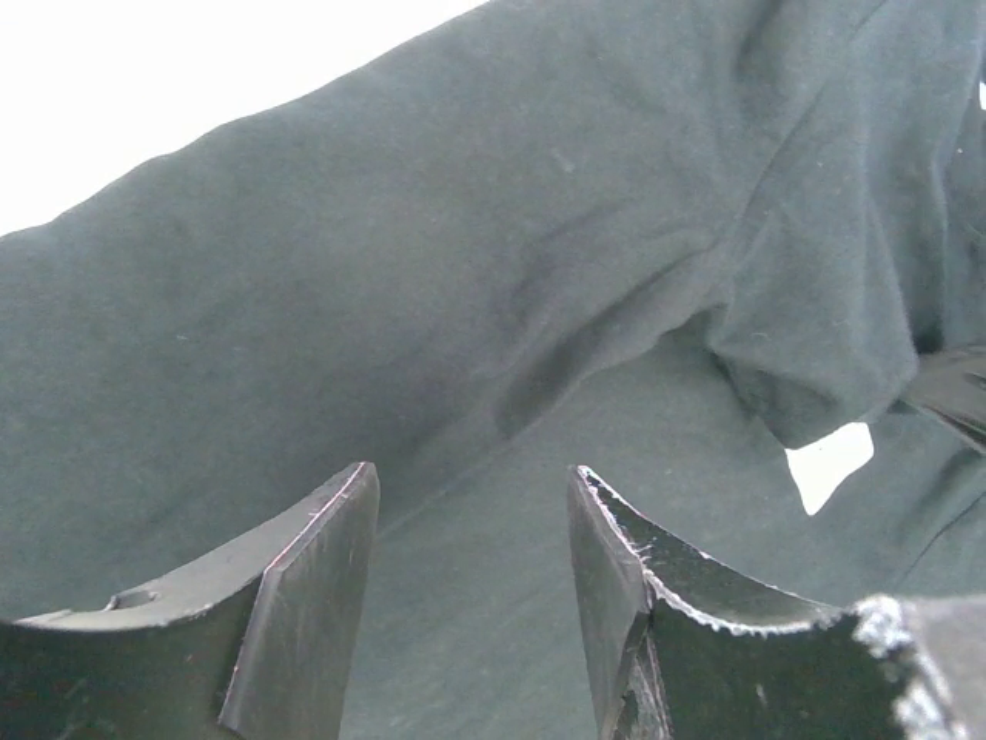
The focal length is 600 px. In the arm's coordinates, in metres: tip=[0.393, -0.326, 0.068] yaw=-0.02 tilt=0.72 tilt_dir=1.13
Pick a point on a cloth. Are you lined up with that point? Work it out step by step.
Cloth: pixel (652, 242)
Going straight down, the gripper lands at: (427, 427)
Gap right in the image ≈ 0.071 m
Gap up in the image ≈ 0.057 m
Image right, in the arm's axes = (cos(yaw), sin(yaw)) = (cos(-0.02), sin(-0.02)) = (1.000, -0.020)
Image up, in the arm's axes = (-sin(yaw), cos(yaw)) = (0.020, 1.000)
Move = gap right × image right + gap up × image up = 0.071 × (1.000, -0.020) + 0.057 × (0.020, 1.000) = (0.072, 0.056) m
Goal = tip + move = (0.393, -0.326) + (0.072, 0.056) = (0.465, -0.270) m
Length of the move = √(0.072² + 0.056²) = 0.091 m
Lined up (within 0.02 m)? 0.091 ≥ 0.02, so no
